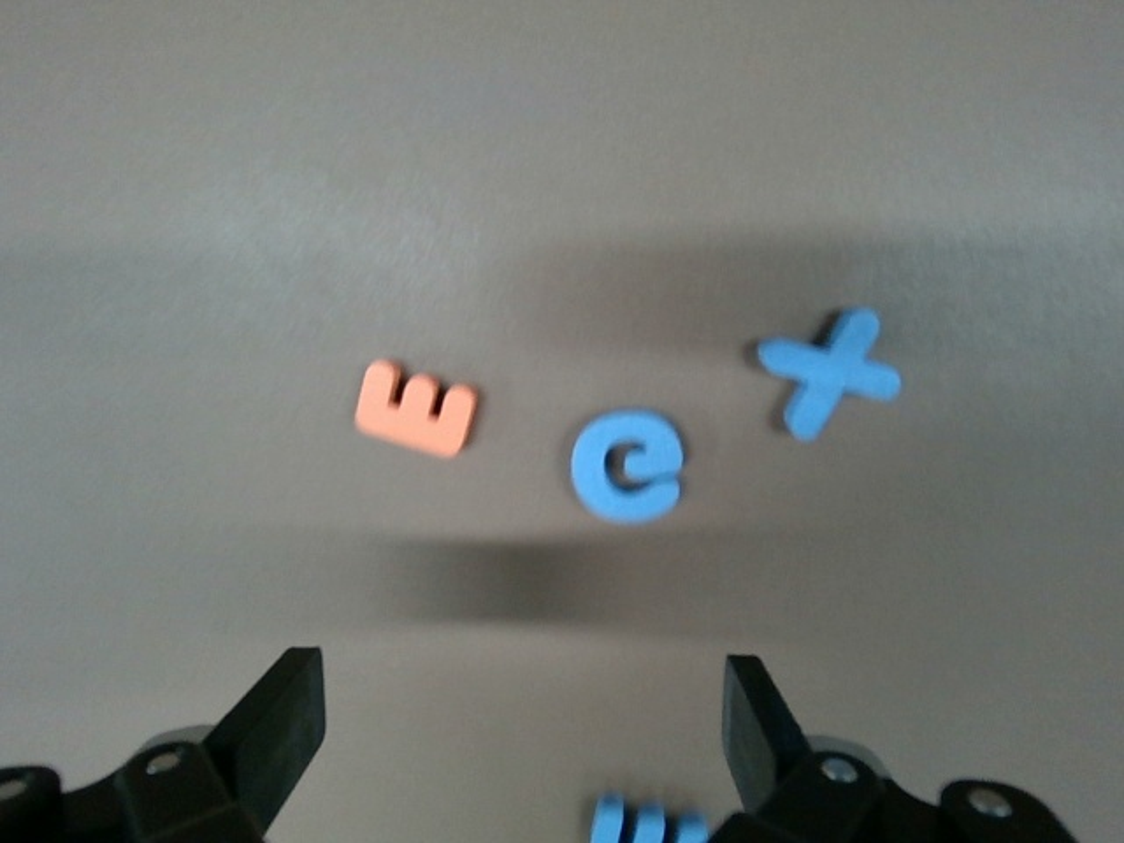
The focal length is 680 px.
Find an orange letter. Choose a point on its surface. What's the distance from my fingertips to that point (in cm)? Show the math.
Where the fingertips would meet: pixel (524, 686), depth ≈ 16.4 cm
Orange letter: pixel (408, 422), depth ≈ 19.4 cm
Ahead = object depth − fingertip depth = 19.4 − 16.4 = 3.0 cm
Right of the fingertips ≈ -3.5 cm
Down from the fingertips ≈ -6.4 cm
Straight-line distance = √(ahead² + right² + down²) = √(3.0² + (-3.5)² + (-6.4)²) = 7.9 cm
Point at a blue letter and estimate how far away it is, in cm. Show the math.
Location: (650, 443)
Edge pixels: (627, 410), (627, 522)
Size in the image = 522 − 410 = 112 px
Physical size ≈ 3.3 cm
Depth = focal length × physical size / size in the image = 680 × 3.3 / 112 = 20.0 cm
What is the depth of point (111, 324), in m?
0.199
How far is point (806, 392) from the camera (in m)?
0.188
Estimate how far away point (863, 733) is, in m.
0.217
